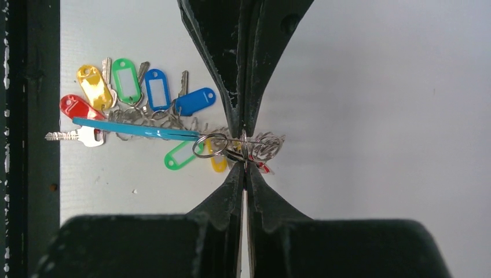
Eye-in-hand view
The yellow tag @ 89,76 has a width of 2.3 cm.
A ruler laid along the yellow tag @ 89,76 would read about 4.8 cm.
